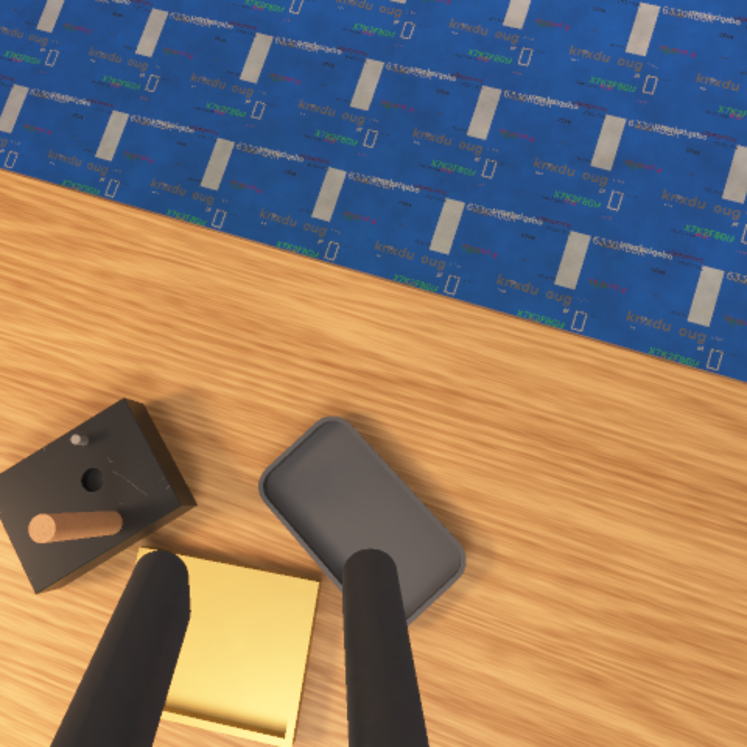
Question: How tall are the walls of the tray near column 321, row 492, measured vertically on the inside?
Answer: 9 millimeters

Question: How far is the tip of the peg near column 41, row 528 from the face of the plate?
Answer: 69 millimeters

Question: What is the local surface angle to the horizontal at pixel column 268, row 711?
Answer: 0°

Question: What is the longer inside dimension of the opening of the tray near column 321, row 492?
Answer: 100 millimeters

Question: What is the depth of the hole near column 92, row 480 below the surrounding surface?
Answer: 7 millimeters

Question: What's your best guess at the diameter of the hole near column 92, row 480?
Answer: 12 millimeters

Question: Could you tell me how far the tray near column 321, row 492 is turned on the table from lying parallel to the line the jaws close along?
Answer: 48°

